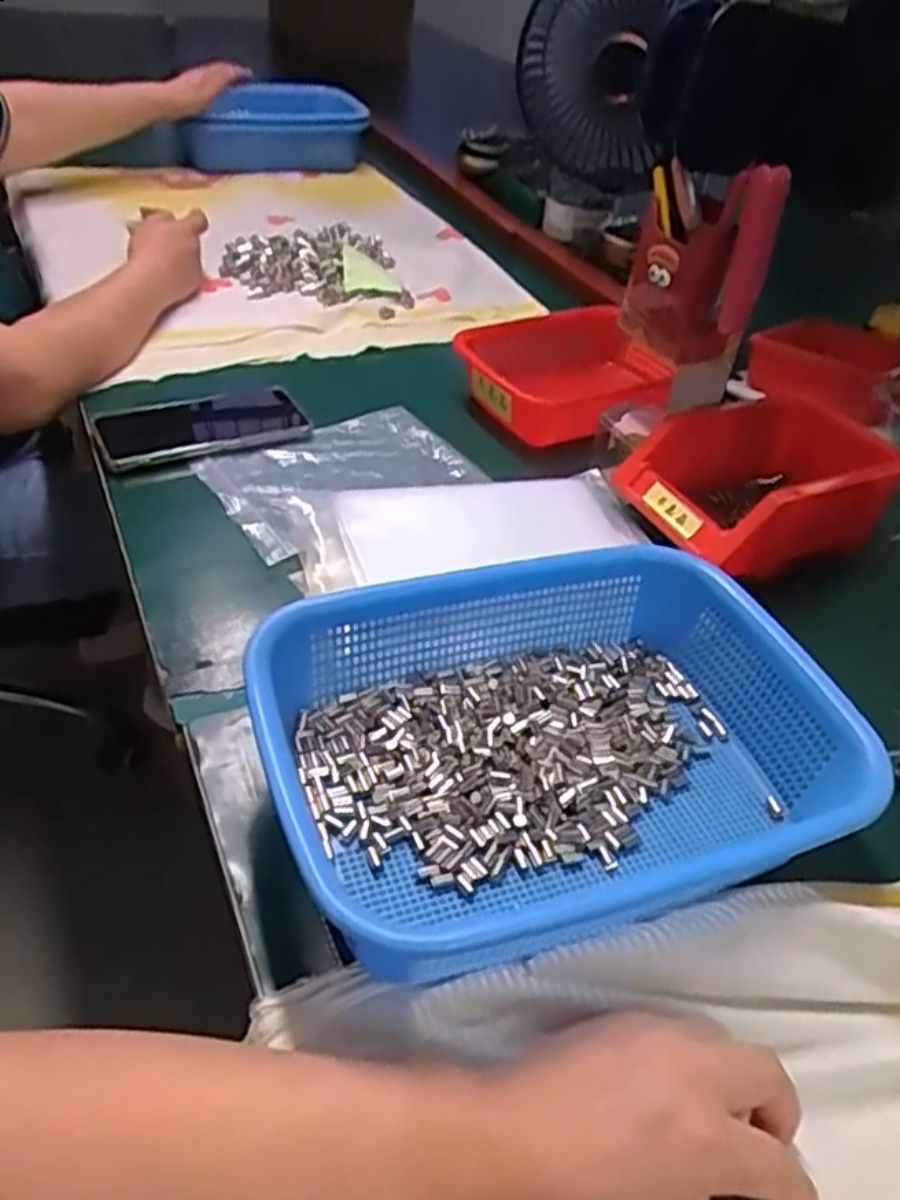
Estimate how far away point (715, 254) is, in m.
0.552
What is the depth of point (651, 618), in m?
0.403
